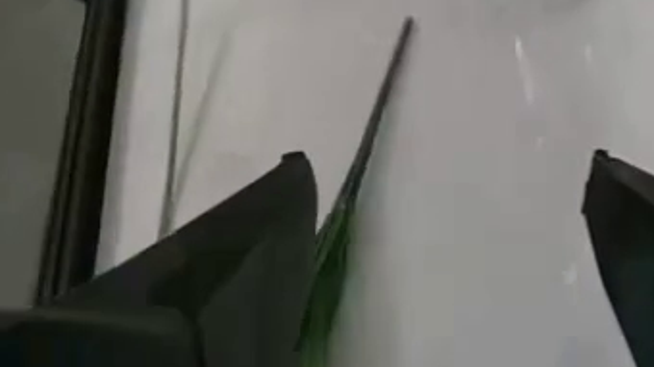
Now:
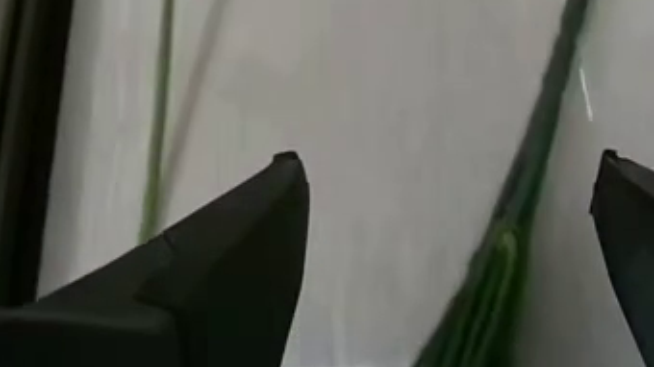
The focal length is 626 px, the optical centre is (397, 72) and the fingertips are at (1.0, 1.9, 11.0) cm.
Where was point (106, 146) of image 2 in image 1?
[134, 209]
